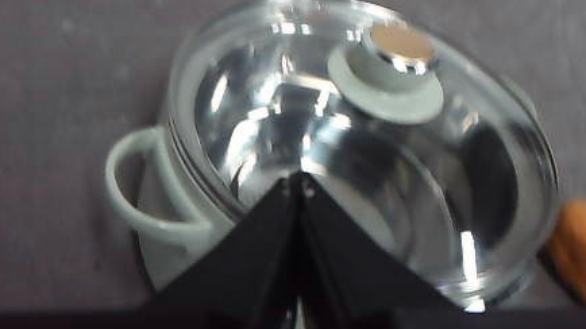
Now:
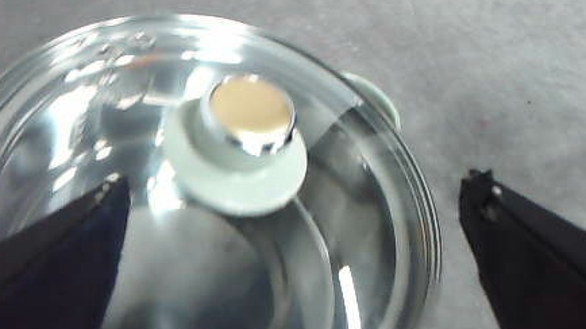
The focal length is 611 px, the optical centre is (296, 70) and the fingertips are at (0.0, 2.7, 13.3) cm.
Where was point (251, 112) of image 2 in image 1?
[401, 45]
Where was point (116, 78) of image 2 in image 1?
[295, 43]
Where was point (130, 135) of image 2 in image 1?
[299, 102]
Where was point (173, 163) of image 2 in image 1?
[337, 82]
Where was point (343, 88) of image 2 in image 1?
[479, 72]
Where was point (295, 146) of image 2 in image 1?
[433, 84]
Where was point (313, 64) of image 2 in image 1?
[456, 50]
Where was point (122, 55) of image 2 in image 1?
[302, 23]
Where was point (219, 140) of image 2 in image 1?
[375, 59]
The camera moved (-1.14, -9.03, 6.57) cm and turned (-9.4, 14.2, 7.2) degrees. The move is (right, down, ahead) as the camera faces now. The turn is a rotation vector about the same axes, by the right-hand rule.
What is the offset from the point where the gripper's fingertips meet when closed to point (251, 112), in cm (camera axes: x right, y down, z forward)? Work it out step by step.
Match in image 1: (401, 45)
Lens distortion: small
Without the rotation = (401, 45) rotated by (9.4, -14.2, -7.2) degrees = (239, -60)
Shift in y = -60 - 112 = -172 px
Pixels from centre = -60 - 70 = -130 px
Depth = (focal length * move down - pixels from centre * move ahead) / shift = (611 * (-9.03) - (-130) * 6.57) / (-172) = (-5517.33 - (-854.1)) / (-172) = -4663.23 / (-172) = 27.1 cm
Right of the camera = (x - centre x) * depth / focal length = (251 - 296) * 27.1 / 611 = -2.0 cm
Down from the camera = (y - centre y) * depth / focal length = (112 - 70) * 27.1 / 611 = 1.9 cm
Offset = (right, down, depth) - fingertips = (-2.0, 1.9, 27.1) - (0.0, 2.7, 13.3) = (-2.0, -0.8, 13.8) cm
Would closing now pinch that exact spot? no
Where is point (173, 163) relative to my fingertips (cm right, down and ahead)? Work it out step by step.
Match in image 1: (337, 82)
Lens distortion: small
Without the rotation = (337, 82) rotated by (9.4, -14.2, -7.2) degrees = (179, -15)
Shift in y = -15 - 163 = -178 px
Pixels from centre = -15 - 70 = -85 px
Depth = (focal length * move down - pixels from centre * move ahead) / shift = (611 * (-9.03) - (-85) * 6.57) / (-178) = (-5517.33 - (-558.45)) / (-178) = -4958.88 / (-178) = 27.9 cm
Right of the camera = (x - centre x) * depth / focal length = (173 - 296) * 27.9 / 611 = -5.6 cm
Down from the camera = (y - centre y) * depth / focal length = (163 - 70) * 27.9 / 611 = 4.2 cm
Offset = (right, down, depth) - fingertips = (-5.6, 4.2, 27.9) - (0.0, 2.7, 13.3) = (-5.6, 1.5, 14.6) cm
Would closing now pinch that exact spot? no
